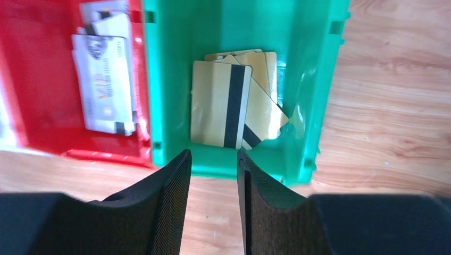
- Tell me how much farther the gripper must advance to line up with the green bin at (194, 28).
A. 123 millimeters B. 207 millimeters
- A
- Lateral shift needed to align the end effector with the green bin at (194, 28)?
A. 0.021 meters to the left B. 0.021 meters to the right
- A
